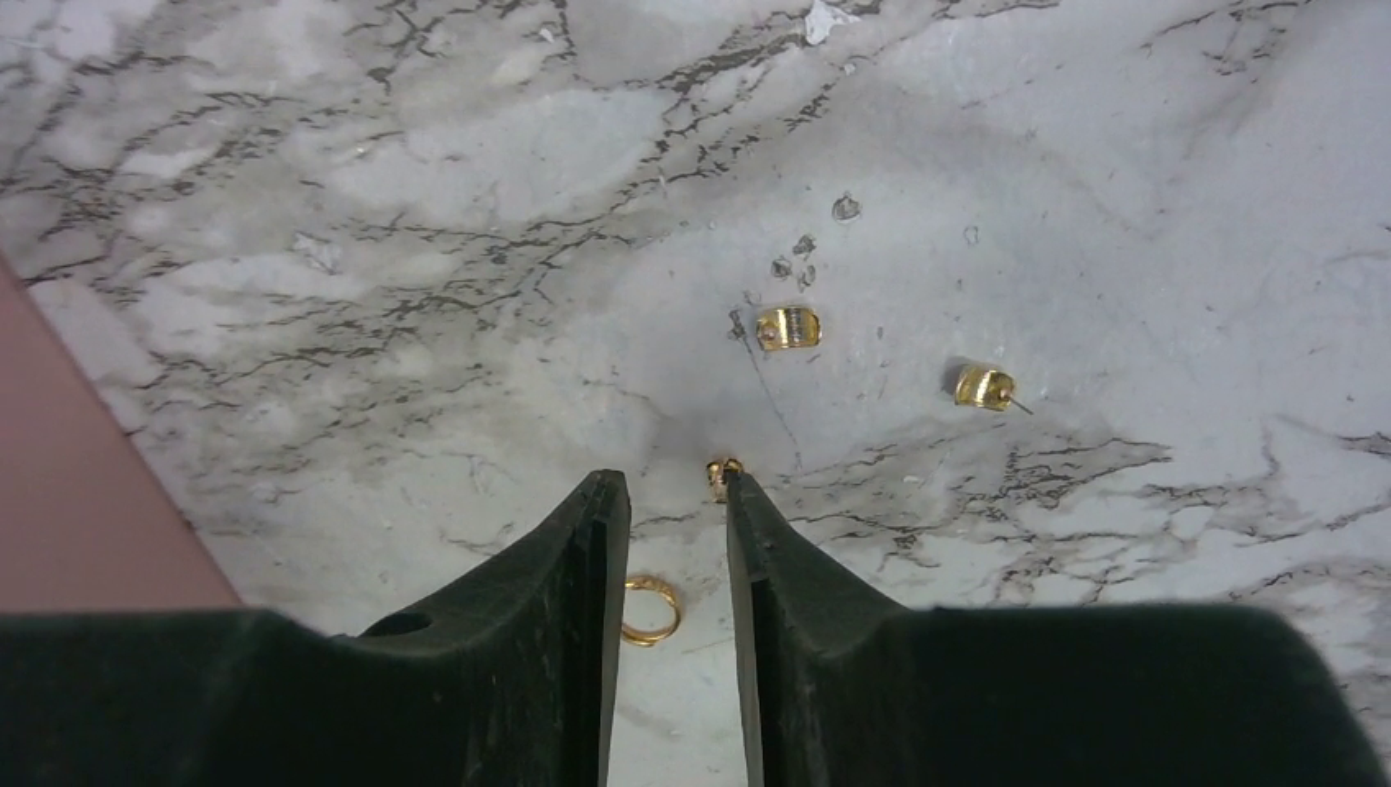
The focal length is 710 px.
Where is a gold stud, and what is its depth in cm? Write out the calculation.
Location: (789, 323)
Edges: (756, 330), (821, 324)
Size in pixels = sqrt((821 - 756)**2 + (330 - 324)**2) = 65 px
Actual size ~ 1.5 cm
Depth = focal length * actual size / size in pixels = 710 * 1.5 / 65 = 16.4 cm
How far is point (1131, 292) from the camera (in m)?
0.16
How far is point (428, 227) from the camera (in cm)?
16.0
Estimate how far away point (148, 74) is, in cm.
15.1
